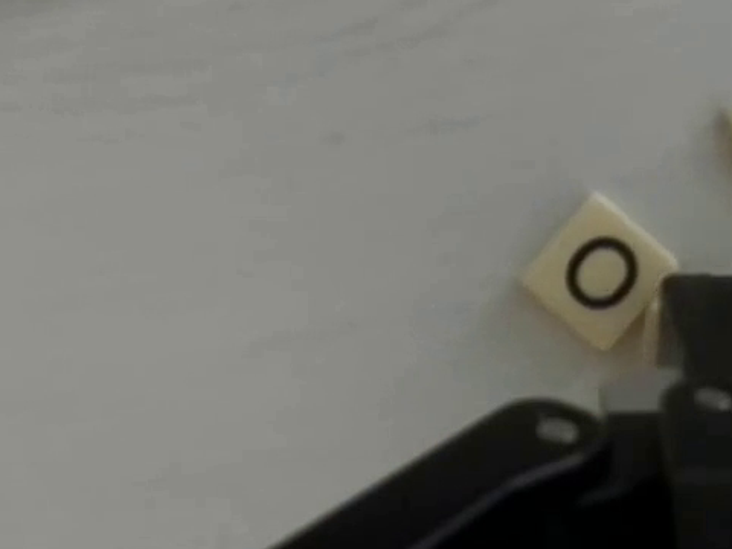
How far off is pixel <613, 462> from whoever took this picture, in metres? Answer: around 0.123 metres
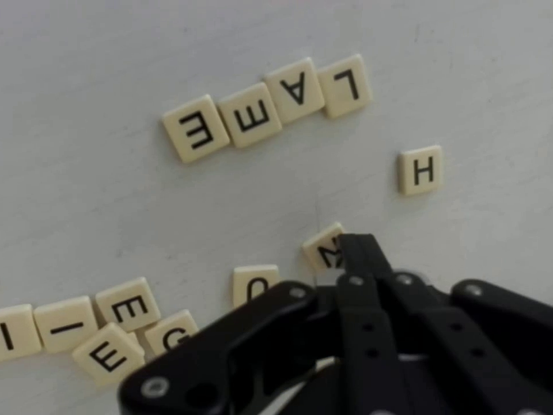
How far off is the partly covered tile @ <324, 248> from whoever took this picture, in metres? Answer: around 0.178 metres
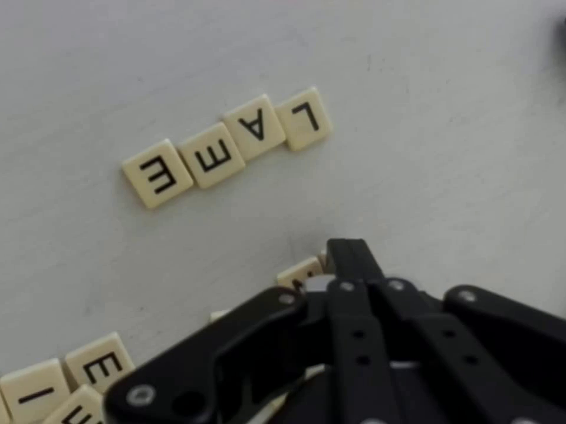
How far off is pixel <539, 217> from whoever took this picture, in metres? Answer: around 0.217 metres
